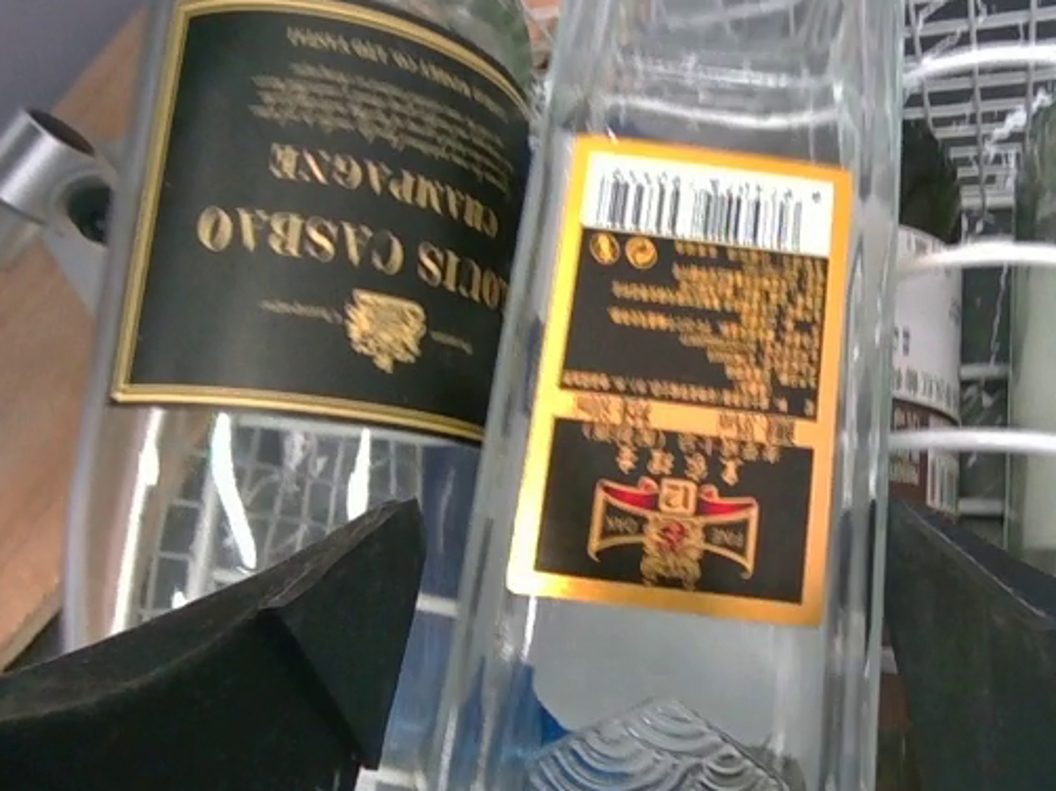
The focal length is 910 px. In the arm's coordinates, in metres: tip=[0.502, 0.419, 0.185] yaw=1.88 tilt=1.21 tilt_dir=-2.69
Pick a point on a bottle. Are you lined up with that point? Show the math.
Bottle: at (328, 150)
Going straight down, the gripper lands at: (649, 516)
Error right in the image ≈ -0.050 m
Error up in the image ≈ 0.065 m
Image right, in the arm's axes = (cos(yaw), sin(yaw)) = (cos(1.88), sin(1.88)) = (-0.304, 0.953)
Image up, in the arm's axes = (-sin(yaw), cos(yaw)) = (-0.953, -0.304)
Move = error right · image right + error up · image up = -0.050 · (-0.304, 0.953) + 0.065 · (-0.953, -0.304) = (-0.047, -0.067) m
Target = tip + move = (0.502, 0.419) + (-0.047, -0.067) = (0.455, 0.352) m
Length of the move = √((-0.047)² + (-0.067)²) = 0.082 m
Lined up (within 0.02 m)? 0.082 ≥ 0.02, so no
